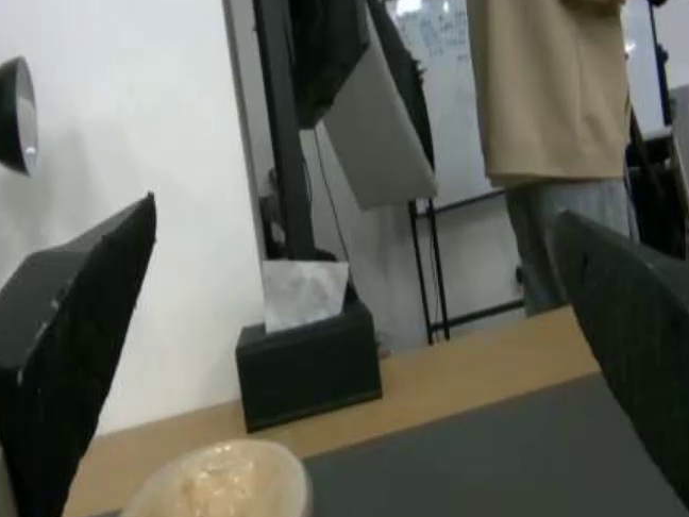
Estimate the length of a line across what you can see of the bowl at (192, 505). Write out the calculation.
True size ≈ 15.7 cm
Edge pixels: (121, 512), (312, 496)
Size in pixels = sqrt((312 - 121)^2 + (512 - 496)^2) = 192 px
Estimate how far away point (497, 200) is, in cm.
304.3
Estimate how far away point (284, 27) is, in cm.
105.7
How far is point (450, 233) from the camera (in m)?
3.047
